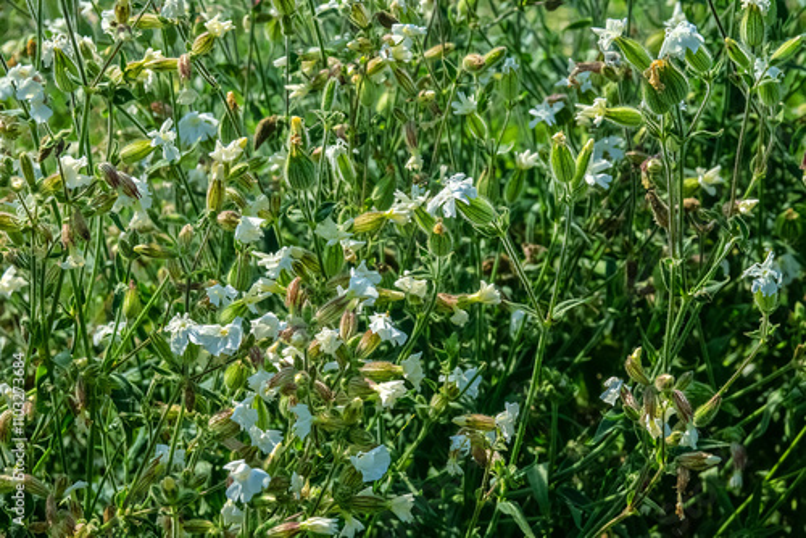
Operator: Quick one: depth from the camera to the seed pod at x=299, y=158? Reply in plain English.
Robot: The camera is separated from the seed pod at x=299, y=158 by 58.9 cm.
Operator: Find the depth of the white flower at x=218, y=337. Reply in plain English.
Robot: The estimated depth of the white flower at x=218, y=337 from the camera is 56.5 cm.
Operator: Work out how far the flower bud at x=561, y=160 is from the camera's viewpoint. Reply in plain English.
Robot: In camera coordinates, the flower bud at x=561, y=160 has a depth of 62.2 cm.
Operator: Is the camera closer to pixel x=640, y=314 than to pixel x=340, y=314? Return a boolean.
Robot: false
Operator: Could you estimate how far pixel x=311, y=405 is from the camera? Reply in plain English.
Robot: From the viewpoint of this photo, pixel x=311, y=405 is 55.7 cm away.
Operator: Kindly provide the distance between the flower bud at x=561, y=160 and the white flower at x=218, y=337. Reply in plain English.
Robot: The straight-line distance between the flower bud at x=561, y=160 and the white flower at x=218, y=337 is 16.1 cm.
